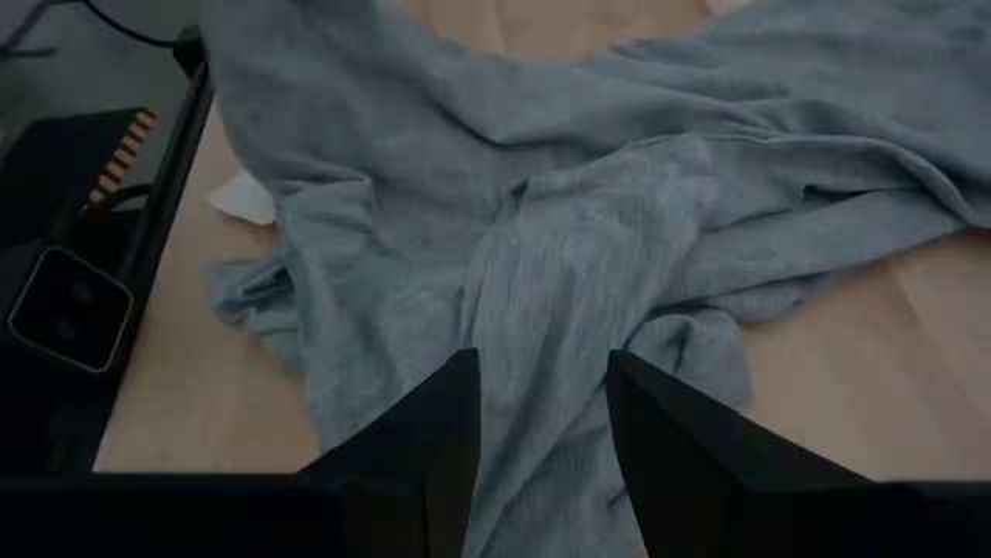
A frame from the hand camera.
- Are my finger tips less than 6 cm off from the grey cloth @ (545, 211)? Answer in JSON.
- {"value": false}
